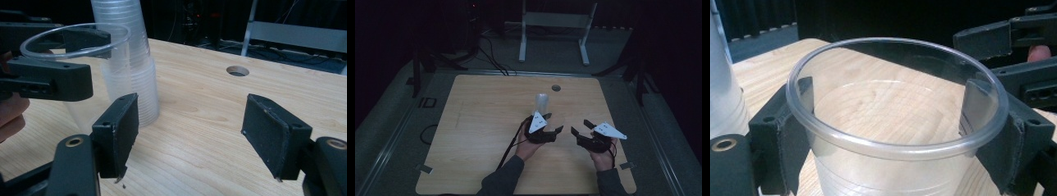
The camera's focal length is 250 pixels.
(1) Which sits further from the lens, the spot at pixel column 1029, row 89 or the spot at pixel column 977, row 10?
Solution: the spot at pixel column 977, row 10
(2) I'd like to know the distance between the spot at pixel column 815, row 6 and the spot at pixel column 849, row 14.
Solution: approx. 212 millimetres
(3) Can you measure the spot at pixel column 863, row 80 to the spot at pixel column 1029, row 89?
Solution: approx. 80 millimetres
(4) Find the distance between the spot at pixel column 863, row 80 and the camera.
Solution: approx. 111 millimetres
(5) distance the spot at pixel column 977, row 10 and the spot at pixel column 881, row 17
Solution: approx. 442 millimetres
